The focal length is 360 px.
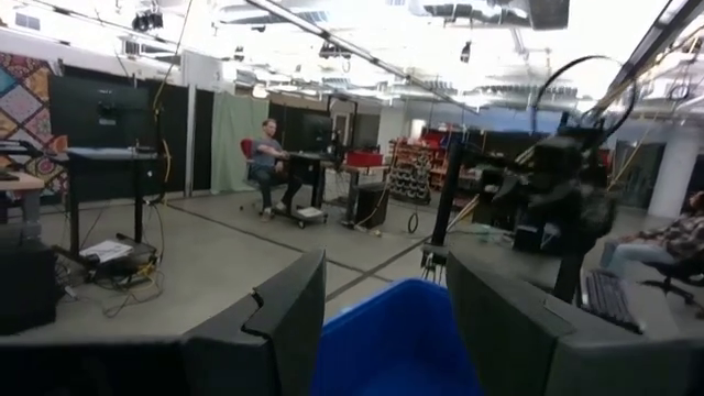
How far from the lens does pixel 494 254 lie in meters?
1.30

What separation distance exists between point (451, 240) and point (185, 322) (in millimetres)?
1928

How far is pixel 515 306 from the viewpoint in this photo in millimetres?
69

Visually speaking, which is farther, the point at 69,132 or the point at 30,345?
the point at 69,132

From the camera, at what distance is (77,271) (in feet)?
9.32

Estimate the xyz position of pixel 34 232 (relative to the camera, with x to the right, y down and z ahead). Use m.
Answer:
(-2.034, 0.199, 2.235)

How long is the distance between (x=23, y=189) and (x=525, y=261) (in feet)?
9.12

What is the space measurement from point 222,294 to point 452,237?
2.07 meters

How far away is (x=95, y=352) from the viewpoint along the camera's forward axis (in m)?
0.04

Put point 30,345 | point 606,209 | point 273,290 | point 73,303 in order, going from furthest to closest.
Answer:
point 73,303 → point 606,209 → point 273,290 → point 30,345

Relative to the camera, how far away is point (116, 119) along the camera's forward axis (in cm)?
283.8

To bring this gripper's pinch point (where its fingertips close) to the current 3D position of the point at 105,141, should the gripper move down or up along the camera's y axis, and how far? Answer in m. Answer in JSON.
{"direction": "up", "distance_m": 0.495}

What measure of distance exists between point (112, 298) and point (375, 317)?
8.675ft

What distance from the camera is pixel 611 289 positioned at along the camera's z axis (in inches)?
47.17

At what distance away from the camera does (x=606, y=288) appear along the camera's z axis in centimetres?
120.3

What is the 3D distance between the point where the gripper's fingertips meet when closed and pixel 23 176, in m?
3.04

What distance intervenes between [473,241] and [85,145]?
2.90 m

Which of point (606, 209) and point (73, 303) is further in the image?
point (73, 303)

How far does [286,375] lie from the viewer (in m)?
0.07

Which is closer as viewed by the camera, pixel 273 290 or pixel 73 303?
pixel 273 290

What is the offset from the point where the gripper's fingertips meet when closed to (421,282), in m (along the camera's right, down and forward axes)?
(0.143, 0.166, 0.708)

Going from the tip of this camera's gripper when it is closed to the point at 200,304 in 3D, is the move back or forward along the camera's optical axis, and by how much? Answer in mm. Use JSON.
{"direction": "forward", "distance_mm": 2530}

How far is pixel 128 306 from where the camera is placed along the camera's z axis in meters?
2.50

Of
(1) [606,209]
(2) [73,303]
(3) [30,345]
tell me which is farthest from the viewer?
(2) [73,303]

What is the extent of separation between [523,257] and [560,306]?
1.37 m

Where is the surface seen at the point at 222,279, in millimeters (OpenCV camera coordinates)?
(-1140, 677, 3058)

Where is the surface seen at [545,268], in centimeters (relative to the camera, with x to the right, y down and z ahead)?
(64.6, 23.0, 120.3)
